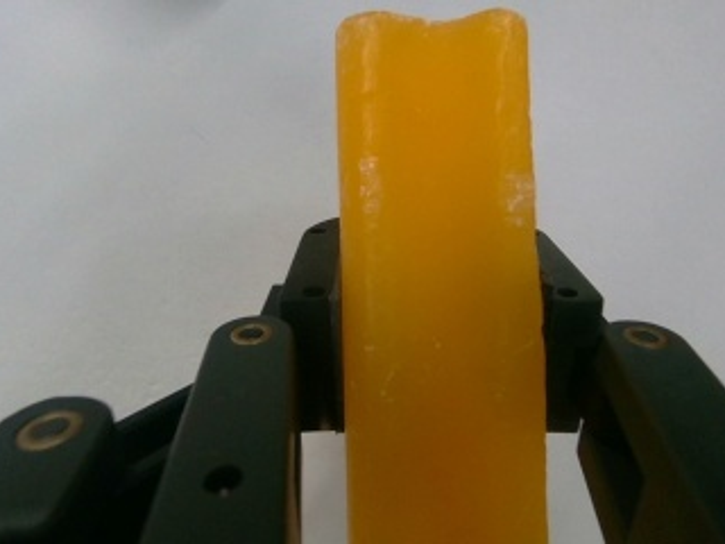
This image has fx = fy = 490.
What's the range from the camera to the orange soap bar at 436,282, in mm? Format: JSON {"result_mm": 81}
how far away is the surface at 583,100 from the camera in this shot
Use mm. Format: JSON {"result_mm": 197}
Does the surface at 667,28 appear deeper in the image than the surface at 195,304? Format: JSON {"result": true}
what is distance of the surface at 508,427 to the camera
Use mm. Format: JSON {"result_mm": 80}
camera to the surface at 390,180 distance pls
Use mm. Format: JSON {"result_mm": 83}
